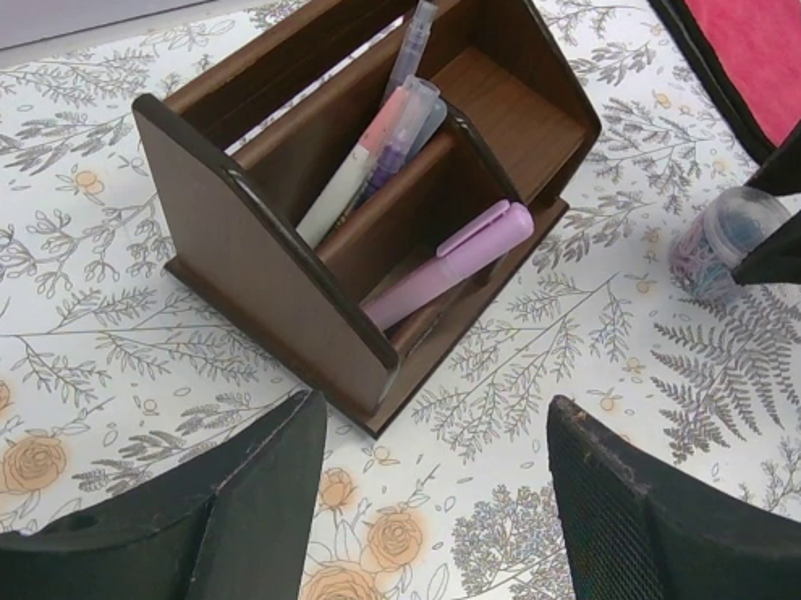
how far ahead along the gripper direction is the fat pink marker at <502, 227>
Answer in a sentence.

The forward distance from the fingertips along the gripper's pointing direction to the fat pink marker at <502, 227> is 13.5 centimeters.

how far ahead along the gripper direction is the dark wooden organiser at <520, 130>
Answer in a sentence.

The forward distance from the fingertips along the gripper's pointing direction to the dark wooden organiser is 20.7 centimeters.

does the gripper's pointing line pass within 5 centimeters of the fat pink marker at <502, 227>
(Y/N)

N

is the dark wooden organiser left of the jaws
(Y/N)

N

